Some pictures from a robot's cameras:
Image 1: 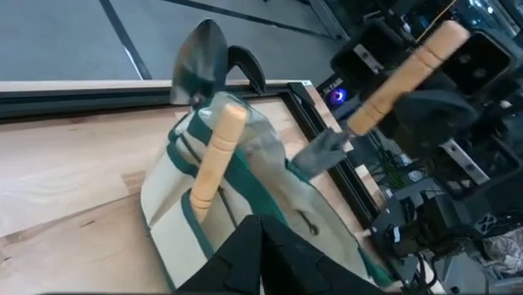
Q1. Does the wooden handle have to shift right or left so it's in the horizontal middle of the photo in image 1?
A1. left

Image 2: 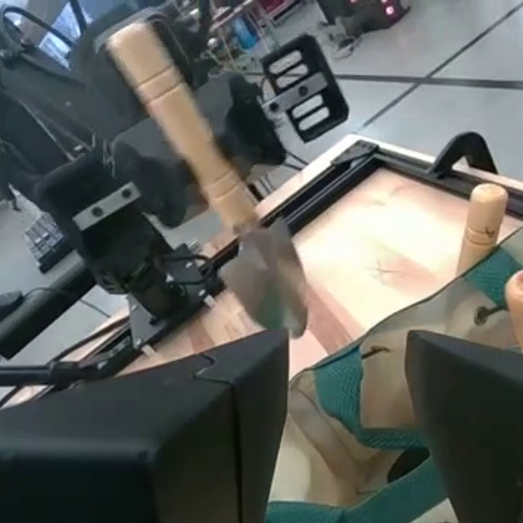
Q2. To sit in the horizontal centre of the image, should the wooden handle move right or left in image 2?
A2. right

